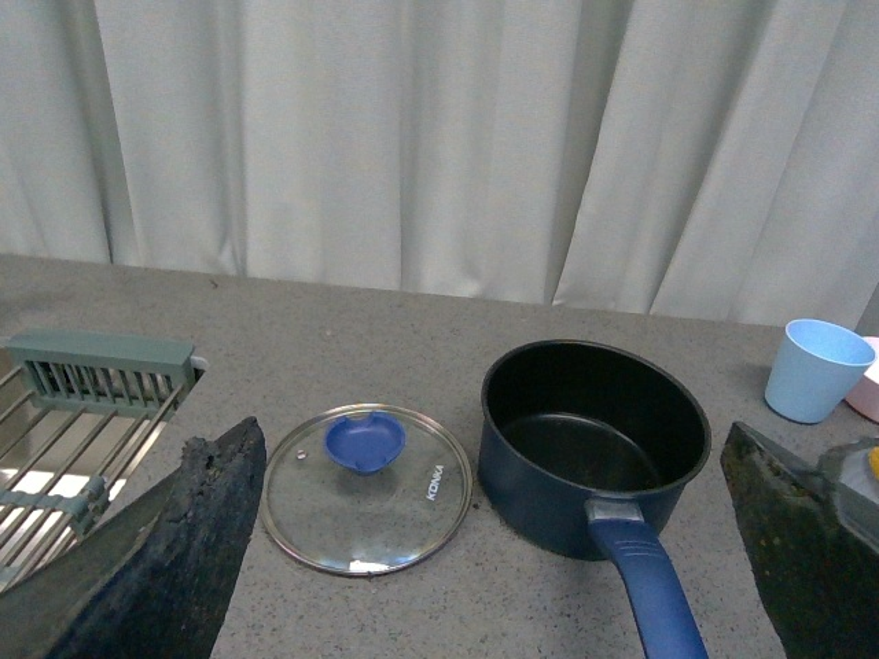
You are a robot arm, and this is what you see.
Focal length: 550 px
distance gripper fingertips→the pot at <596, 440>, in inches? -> around 16.9 inches
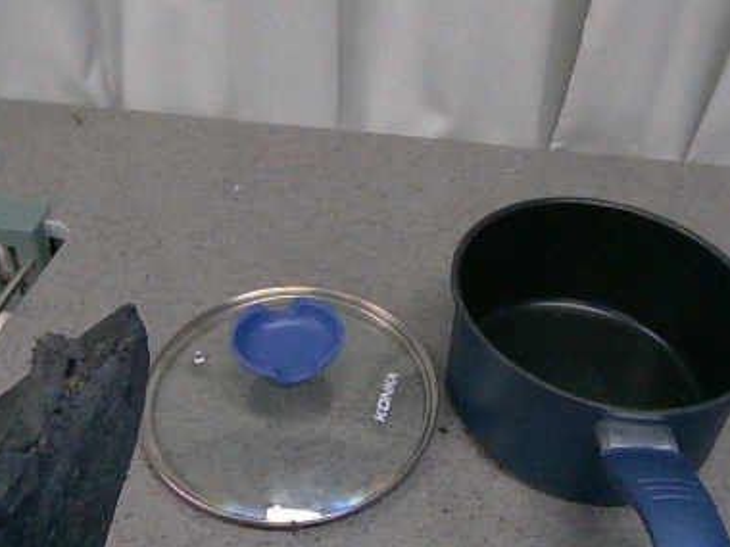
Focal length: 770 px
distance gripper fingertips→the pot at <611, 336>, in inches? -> around 16.9 inches
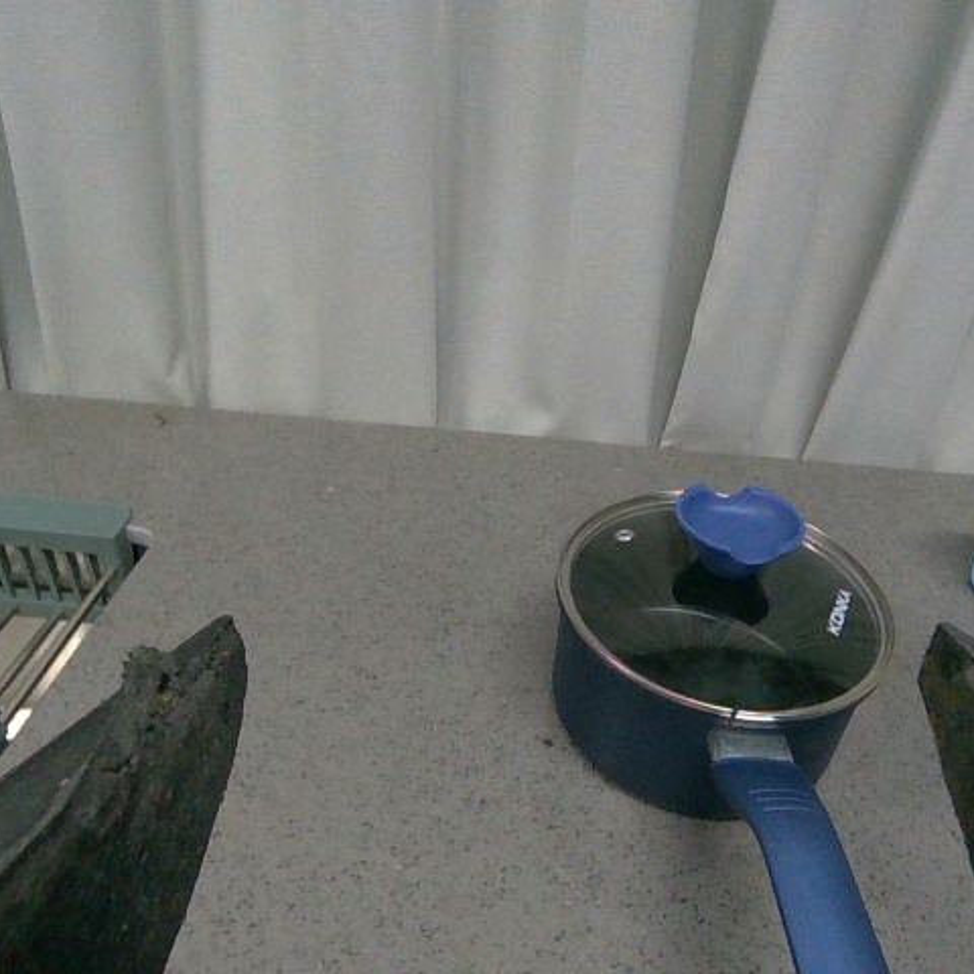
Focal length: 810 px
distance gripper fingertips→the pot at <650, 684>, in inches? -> around 10.9 inches
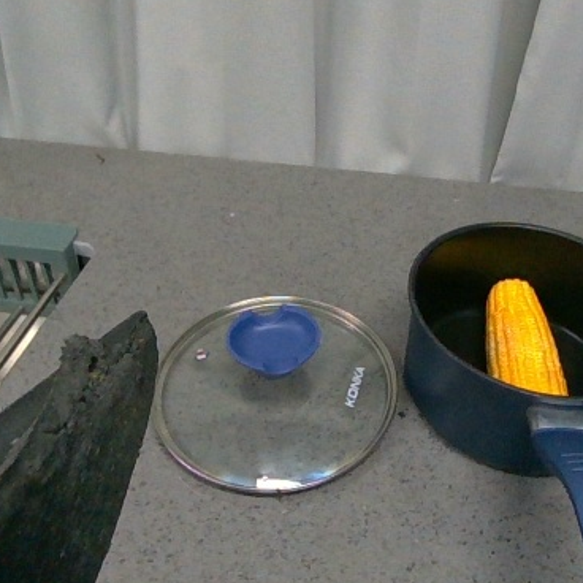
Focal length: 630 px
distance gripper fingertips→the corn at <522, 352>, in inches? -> around 13.1 inches
